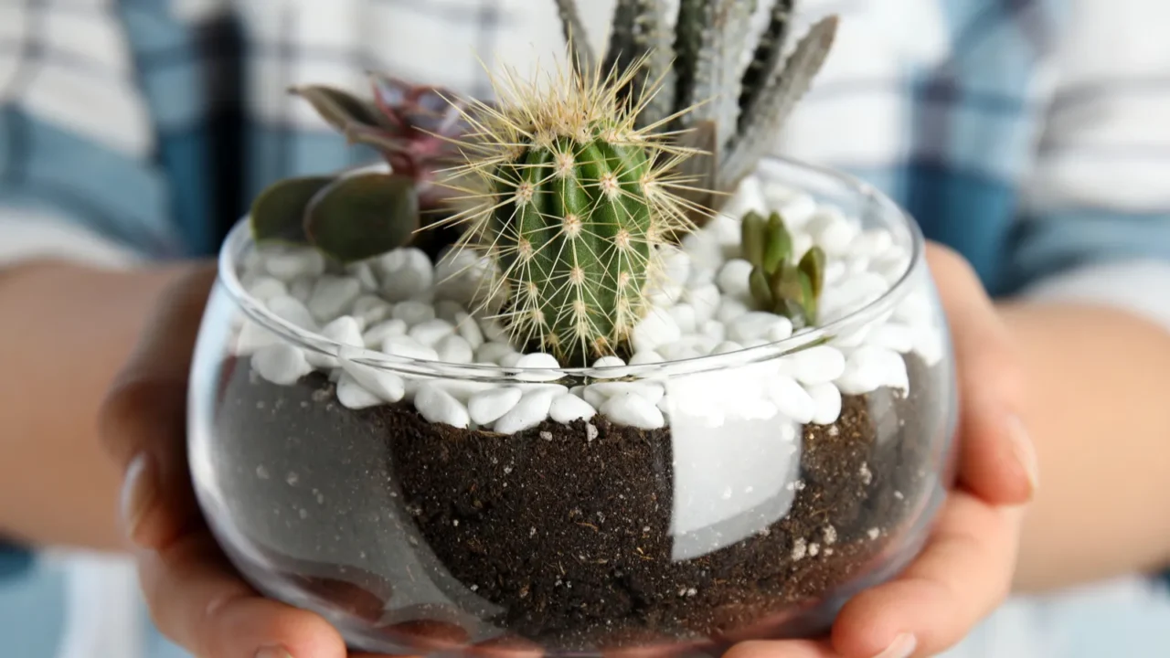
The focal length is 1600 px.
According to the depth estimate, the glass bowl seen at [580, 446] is 30.4 centimeters from the camera.
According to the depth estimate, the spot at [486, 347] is 34.0 centimeters from the camera.
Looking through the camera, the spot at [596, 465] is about 30.5 centimeters away.
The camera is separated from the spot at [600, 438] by 30.4 centimeters.
